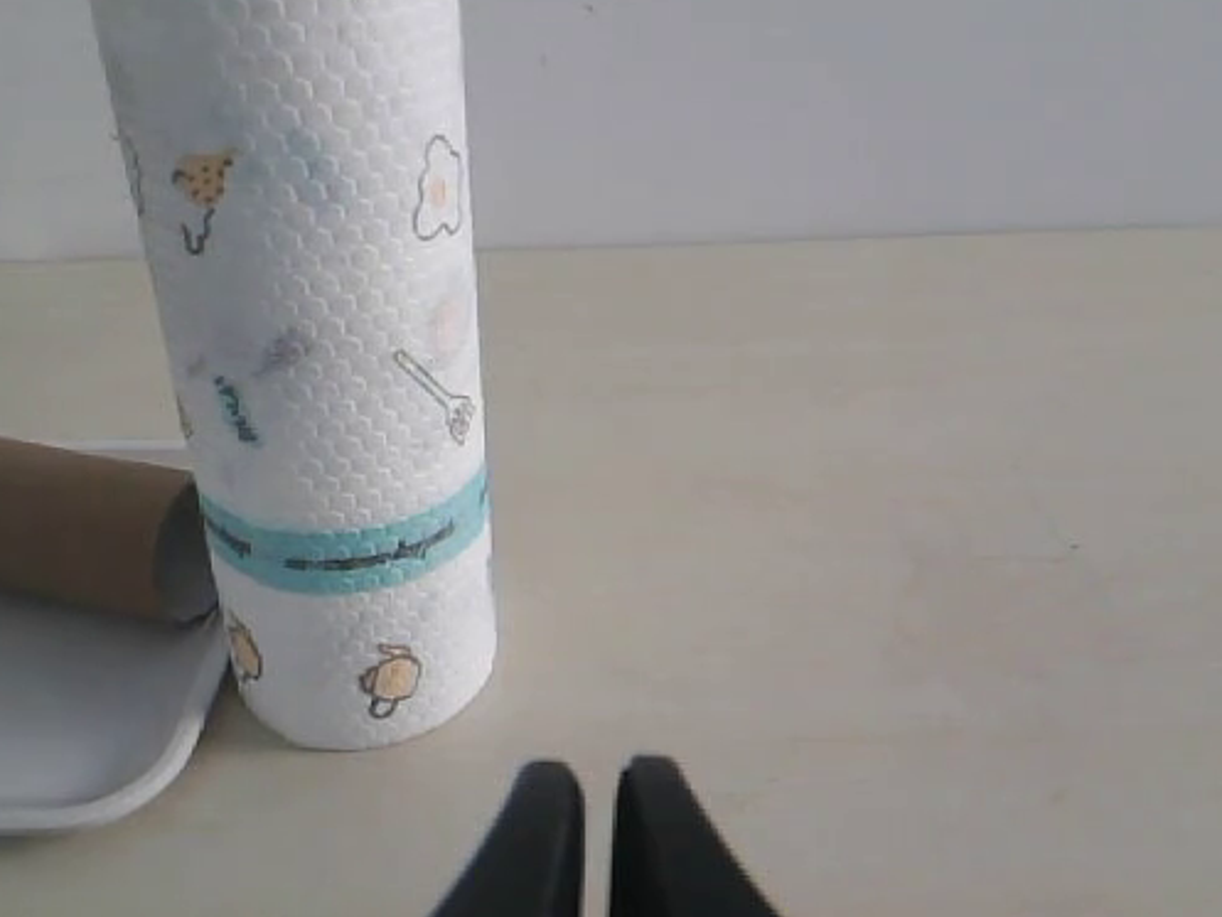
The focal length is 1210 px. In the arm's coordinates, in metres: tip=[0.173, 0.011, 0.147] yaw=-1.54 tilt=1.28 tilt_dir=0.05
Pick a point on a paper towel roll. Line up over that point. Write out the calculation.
Paper towel roll: pixel (286, 111)
Where the gripper would land: below the picture
Error right in the picture ≈ -0.067 m
Error up in the picture ≈ 0.188 m
Picture right, in the arm's axes = (cos(yaw), sin(yaw)) = (cos(-1.54), sin(-1.54)) = (0.031, -1.000)
Picture up, in the arm's axes = (-sin(yaw), cos(yaw)) = (1.000, 0.031)
Move = error right × picture right + error up × picture up = -0.067 × (0.031, -1.000) + 0.188 × (1.000, 0.031) = (0.186, 0.073) m
Target = tip + move = (0.173, 0.011) + (0.186, 0.073) = (0.359, 0.084) m
Distance to move = √(0.186² + 0.073²) = 0.200 m
Lined up before the move (within 0.02 m)? 0.200 ≥ 0.02, so no
